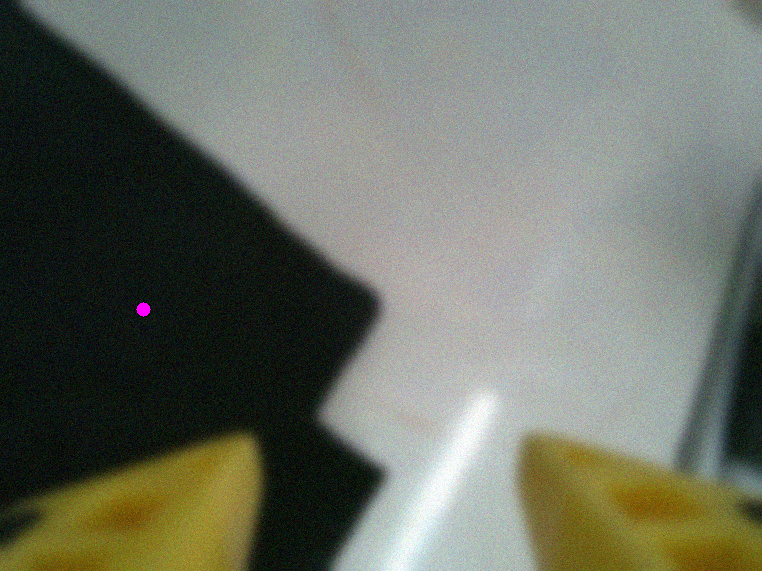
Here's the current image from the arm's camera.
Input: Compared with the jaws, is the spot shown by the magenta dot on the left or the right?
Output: That's left.
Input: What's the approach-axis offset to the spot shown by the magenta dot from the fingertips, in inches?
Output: Approximately 2.9 in.
